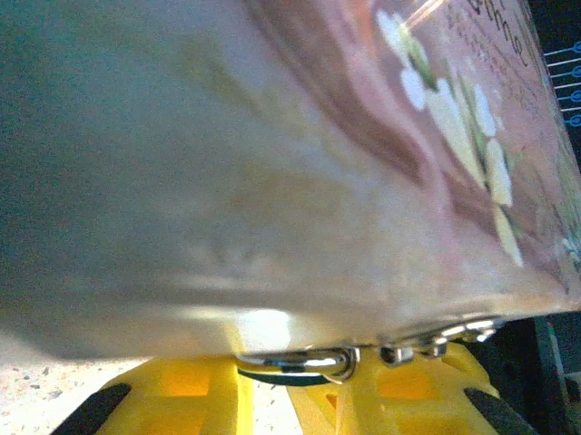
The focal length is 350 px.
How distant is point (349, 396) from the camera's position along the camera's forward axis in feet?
0.207

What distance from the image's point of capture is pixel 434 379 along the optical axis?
64mm

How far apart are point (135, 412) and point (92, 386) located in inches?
3.91

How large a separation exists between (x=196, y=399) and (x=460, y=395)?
0.147 feet

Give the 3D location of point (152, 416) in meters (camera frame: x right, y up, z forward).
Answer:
(-0.021, -0.031, 0.054)

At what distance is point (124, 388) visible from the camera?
0.202ft

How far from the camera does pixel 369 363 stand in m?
0.071

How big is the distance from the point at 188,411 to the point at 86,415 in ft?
0.052

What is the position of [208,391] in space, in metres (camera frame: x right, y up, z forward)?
(-0.015, -0.032, 0.064)

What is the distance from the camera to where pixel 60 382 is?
125 millimetres

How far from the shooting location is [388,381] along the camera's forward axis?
6.8 centimetres

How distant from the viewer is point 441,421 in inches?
2.09

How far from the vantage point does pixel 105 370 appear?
136 mm

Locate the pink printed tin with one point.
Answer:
[273, 181]
